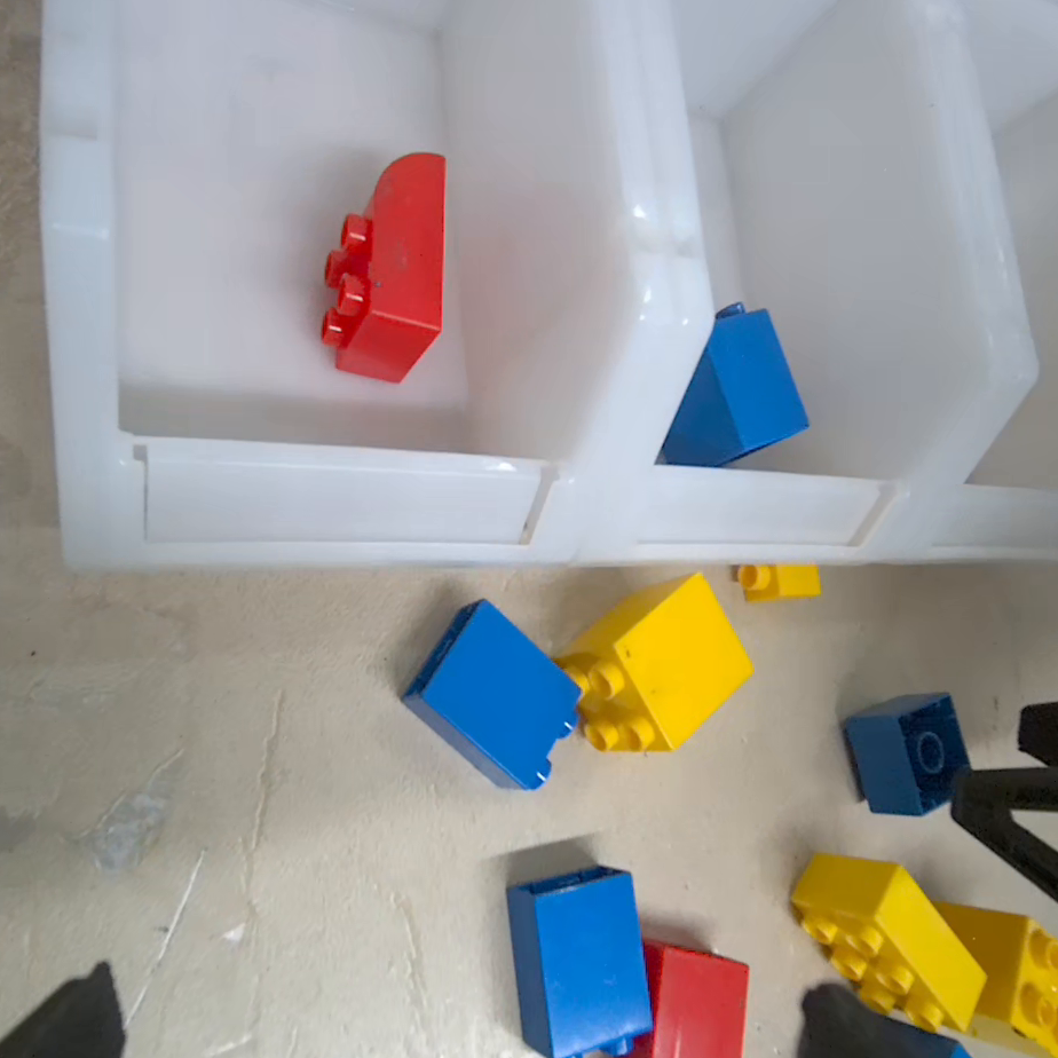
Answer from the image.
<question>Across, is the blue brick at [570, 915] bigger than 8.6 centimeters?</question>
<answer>No.</answer>
